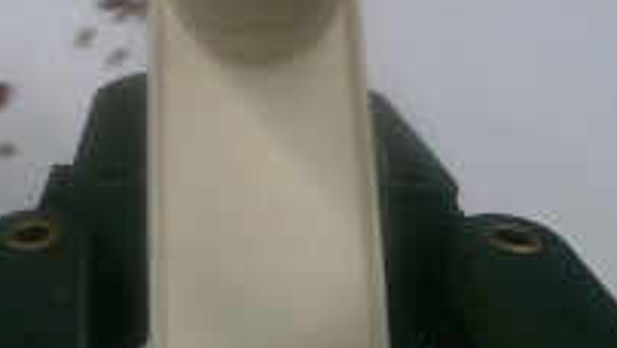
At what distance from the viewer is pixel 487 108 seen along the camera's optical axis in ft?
0.979

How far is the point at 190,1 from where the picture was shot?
8.4 centimetres

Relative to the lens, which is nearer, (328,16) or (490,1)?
(328,16)

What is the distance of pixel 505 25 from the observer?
0.334 metres

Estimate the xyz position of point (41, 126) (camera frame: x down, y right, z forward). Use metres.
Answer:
(-0.018, -0.102, 0.241)

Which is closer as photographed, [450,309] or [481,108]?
[450,309]

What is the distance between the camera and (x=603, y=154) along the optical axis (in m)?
0.297

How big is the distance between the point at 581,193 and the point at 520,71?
0.211ft

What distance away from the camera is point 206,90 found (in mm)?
86

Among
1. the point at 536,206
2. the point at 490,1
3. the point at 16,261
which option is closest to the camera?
the point at 16,261

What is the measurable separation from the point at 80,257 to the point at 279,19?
0.127 feet

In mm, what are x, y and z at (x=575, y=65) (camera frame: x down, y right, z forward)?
(-51, 120, 327)

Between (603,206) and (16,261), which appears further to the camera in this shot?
(603,206)

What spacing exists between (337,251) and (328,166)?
11 millimetres

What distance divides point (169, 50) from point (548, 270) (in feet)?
0.168

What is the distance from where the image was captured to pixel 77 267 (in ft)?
0.213

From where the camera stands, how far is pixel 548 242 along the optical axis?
77 mm

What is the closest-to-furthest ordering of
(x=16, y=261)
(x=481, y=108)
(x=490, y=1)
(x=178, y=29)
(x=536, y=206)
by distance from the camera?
(x=16, y=261) → (x=178, y=29) → (x=536, y=206) → (x=481, y=108) → (x=490, y=1)

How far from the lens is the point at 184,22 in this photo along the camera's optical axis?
0.288ft

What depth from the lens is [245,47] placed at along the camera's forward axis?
87 mm

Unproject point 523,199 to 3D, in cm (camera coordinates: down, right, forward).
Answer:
(0.9, 8.0, 27.4)

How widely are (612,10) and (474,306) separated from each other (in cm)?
33.2

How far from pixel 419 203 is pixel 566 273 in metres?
0.018
